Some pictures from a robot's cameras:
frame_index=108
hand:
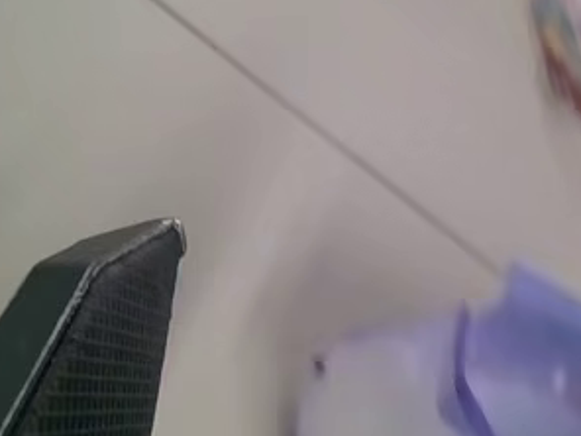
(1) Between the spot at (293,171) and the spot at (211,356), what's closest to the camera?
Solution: The spot at (211,356).
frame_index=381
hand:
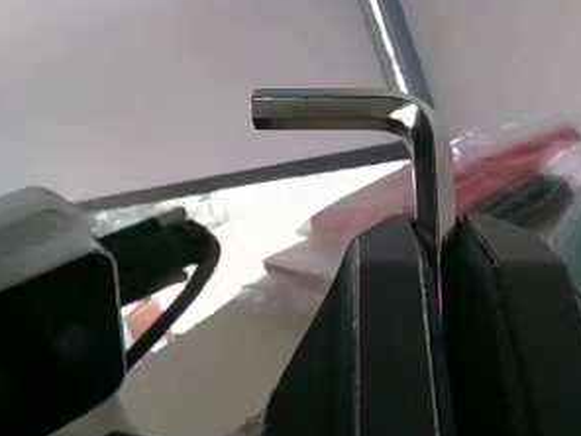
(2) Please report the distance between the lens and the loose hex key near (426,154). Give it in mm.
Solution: 95 millimetres.
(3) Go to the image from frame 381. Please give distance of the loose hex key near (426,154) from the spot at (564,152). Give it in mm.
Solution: 655 millimetres.
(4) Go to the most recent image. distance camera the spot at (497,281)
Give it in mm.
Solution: 74 millimetres.
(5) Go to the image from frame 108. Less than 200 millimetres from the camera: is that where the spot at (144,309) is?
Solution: Yes.
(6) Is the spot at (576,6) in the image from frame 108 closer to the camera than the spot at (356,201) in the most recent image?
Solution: Yes.
